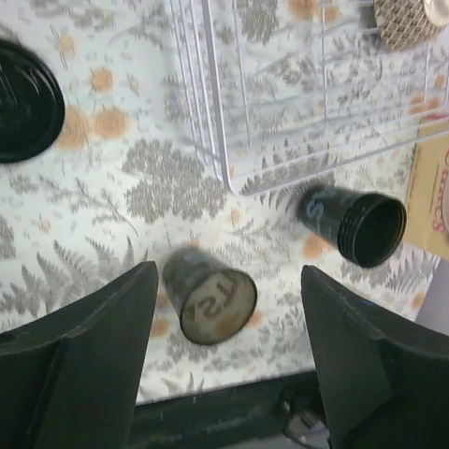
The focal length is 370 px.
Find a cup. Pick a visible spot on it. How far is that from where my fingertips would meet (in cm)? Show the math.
Where the fingertips would meet: at (227, 272), depth ≈ 14.9 cm
Cup: at (355, 233), depth ≈ 39.9 cm
Forward = object depth − fingertip depth = 39.9 − 14.9 = 25.0 cm
Right of the fingertips ≈ 13.7 cm
Down from the fingertips ≈ -1.2 cm
Total distance = √(forward² + right² + down²) = √(25.0² + 13.7² + (-1.2)²) = 28.5 cm
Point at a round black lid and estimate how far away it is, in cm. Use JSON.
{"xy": [0, 95], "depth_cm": 26.8}
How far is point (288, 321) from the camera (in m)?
0.58
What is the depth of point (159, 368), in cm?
48.1
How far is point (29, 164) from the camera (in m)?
0.33
